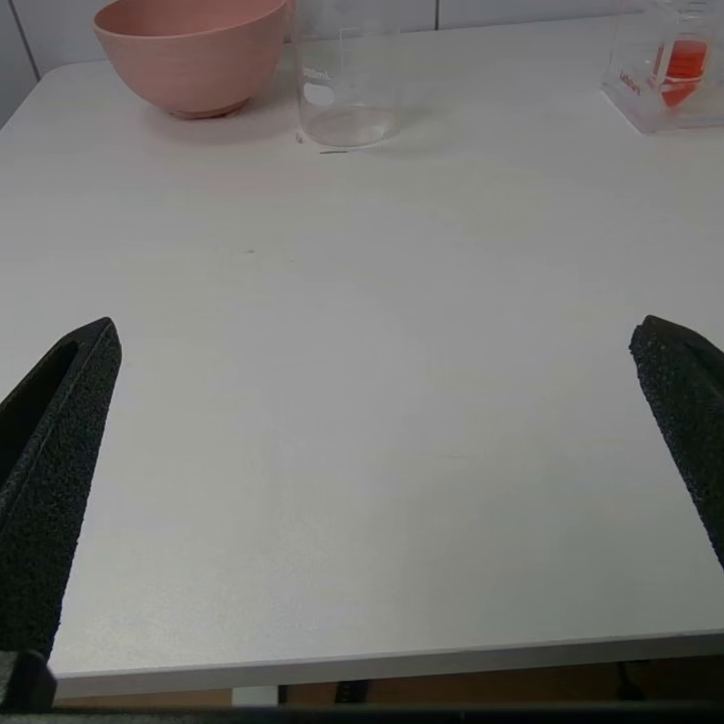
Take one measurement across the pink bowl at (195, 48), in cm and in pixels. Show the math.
True size ≈ 12.5 cm
Opposite edges: (109, 59), (279, 59)
Size in pixels = 279 - 109 = 170 px
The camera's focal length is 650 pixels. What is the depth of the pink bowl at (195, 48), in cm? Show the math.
Depth = focal length × true size / size in pixels = 650 × 12.5 / 170 = 47.8 cm
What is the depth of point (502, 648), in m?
0.20
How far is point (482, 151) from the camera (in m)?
0.43
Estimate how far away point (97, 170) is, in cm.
46.3
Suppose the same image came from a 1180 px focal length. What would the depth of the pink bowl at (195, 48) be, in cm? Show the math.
Depth = focal length × true size / size in pixels = 1180 × 12.5 / 170 = 86.8 cm
